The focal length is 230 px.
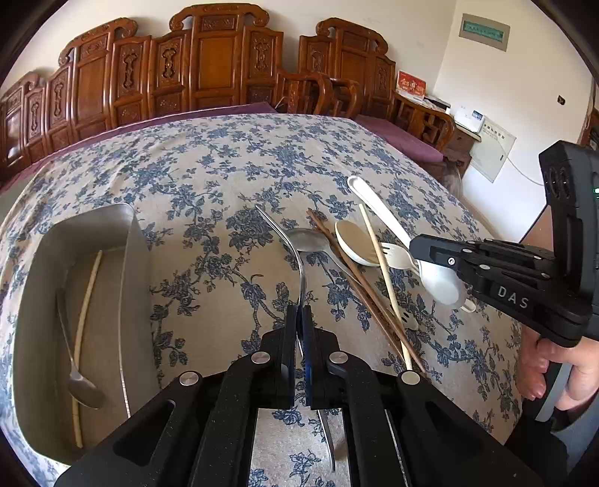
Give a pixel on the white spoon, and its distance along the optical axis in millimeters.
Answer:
(441, 284), 161 millimeters

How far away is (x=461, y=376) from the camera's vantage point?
155mm

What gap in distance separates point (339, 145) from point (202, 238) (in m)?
0.367

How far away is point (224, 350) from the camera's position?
15.2cm

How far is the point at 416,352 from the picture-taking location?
160mm

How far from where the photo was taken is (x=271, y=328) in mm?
171

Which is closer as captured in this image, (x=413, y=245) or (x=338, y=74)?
(x=413, y=245)

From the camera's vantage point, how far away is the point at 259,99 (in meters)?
1.016

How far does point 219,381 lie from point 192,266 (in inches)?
5.74

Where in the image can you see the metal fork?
[288,244]

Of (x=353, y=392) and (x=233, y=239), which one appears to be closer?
(x=353, y=392)

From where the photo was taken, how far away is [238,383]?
0.218ft

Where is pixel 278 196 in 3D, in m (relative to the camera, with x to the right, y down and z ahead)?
(-0.026, -0.075, 0.286)

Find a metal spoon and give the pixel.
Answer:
(81, 381)

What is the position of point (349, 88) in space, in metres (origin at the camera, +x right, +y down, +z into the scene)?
(0.186, -0.611, 0.673)

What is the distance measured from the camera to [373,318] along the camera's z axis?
7.46 inches

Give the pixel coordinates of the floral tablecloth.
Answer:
(209,179)

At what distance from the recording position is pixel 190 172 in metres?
0.300

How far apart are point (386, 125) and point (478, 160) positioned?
859mm

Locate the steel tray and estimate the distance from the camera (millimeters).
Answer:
(131,262), 134 millimeters

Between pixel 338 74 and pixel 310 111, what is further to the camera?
pixel 338 74

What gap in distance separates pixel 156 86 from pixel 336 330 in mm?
1296
